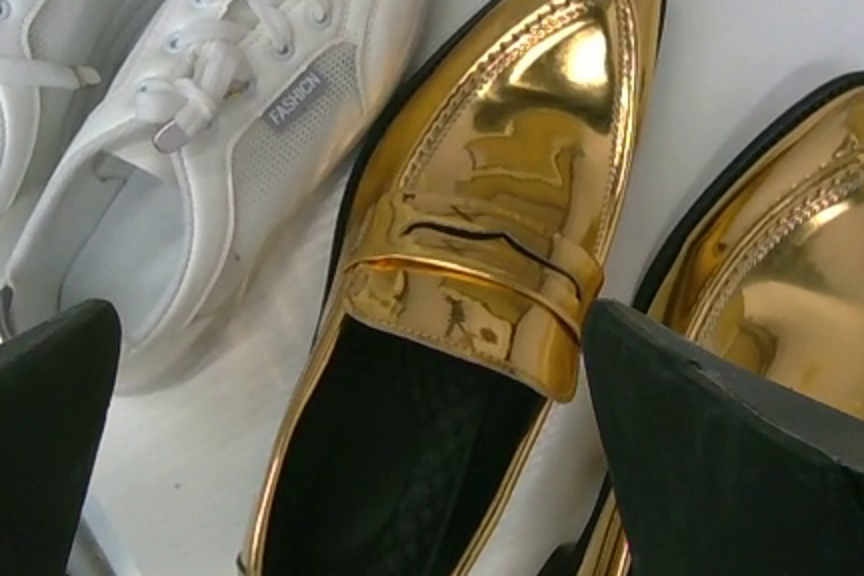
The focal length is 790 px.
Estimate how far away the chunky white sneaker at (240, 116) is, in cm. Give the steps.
True span ≈ 8.0 cm
Endpoints: (139, 49), (326, 172)
Span in the image = √((326 − 139)² + (172 − 49)²) = 224 px
Depth = focal length × true span / span in the image = 790 × 8.0 / 224 = 28.2 cm
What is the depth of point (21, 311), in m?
0.261
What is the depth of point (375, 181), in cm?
29.7
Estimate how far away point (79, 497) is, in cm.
13.1
